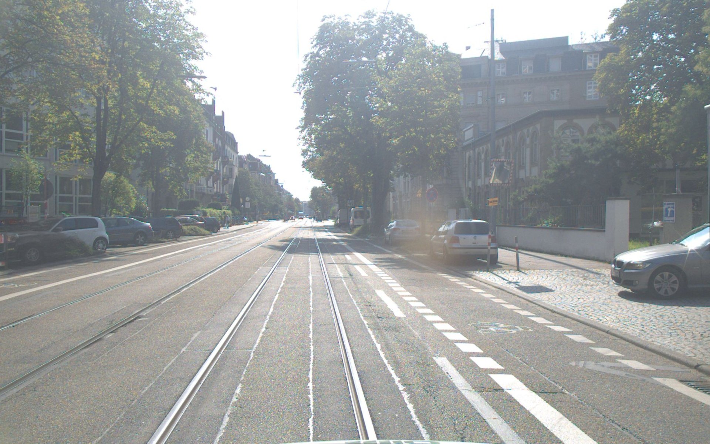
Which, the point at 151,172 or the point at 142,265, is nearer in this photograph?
the point at 142,265

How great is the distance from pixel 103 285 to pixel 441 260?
38.2 feet

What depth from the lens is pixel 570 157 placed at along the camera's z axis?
39.0 m

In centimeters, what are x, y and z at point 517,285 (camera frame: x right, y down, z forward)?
(364, 148, 1385)

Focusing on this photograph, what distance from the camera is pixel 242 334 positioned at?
754cm

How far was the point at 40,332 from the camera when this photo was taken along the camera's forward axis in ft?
24.9

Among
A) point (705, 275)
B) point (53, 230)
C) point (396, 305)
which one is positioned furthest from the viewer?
point (53, 230)

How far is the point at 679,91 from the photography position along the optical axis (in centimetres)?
2656

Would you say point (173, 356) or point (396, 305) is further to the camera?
point (396, 305)

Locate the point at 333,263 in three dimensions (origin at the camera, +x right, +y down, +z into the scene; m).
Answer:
(-0.83, 1.34, 18.46)

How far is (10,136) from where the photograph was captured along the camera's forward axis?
42127 millimetres

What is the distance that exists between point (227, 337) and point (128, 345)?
3.73 feet

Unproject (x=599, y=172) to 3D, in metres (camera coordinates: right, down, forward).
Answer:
(12.38, -2.27, 30.95)

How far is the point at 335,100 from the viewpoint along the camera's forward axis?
39.1 meters

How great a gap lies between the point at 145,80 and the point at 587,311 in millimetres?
24919

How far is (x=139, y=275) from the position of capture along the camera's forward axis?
14.8 m

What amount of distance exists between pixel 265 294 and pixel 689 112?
62.6 feet

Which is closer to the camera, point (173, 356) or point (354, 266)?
point (173, 356)

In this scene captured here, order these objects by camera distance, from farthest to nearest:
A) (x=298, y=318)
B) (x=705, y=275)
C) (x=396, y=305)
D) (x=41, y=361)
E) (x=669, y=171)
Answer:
(x=669, y=171), (x=705, y=275), (x=396, y=305), (x=298, y=318), (x=41, y=361)

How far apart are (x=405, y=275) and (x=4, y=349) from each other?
33.2 feet

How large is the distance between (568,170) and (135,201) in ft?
115

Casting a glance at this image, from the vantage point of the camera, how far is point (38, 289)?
11.9 m

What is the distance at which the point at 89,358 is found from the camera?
6.20 m
